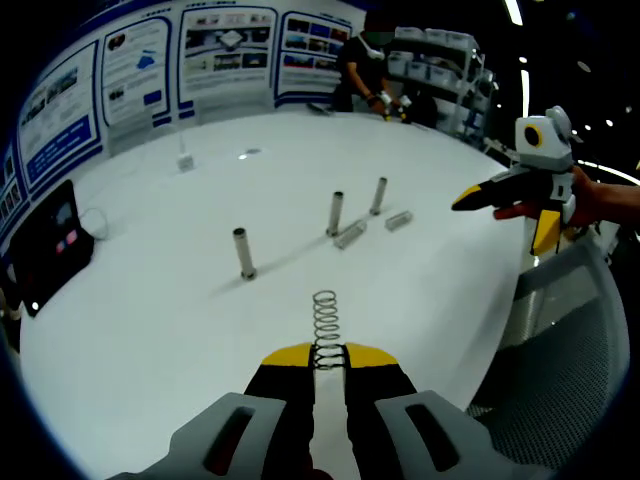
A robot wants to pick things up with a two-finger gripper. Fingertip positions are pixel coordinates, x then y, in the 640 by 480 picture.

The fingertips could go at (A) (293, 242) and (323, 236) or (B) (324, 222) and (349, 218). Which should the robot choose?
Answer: B

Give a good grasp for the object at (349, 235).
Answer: [[328, 206], [351, 222]]

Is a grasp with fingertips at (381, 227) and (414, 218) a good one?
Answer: Yes

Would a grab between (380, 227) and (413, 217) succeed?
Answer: Yes

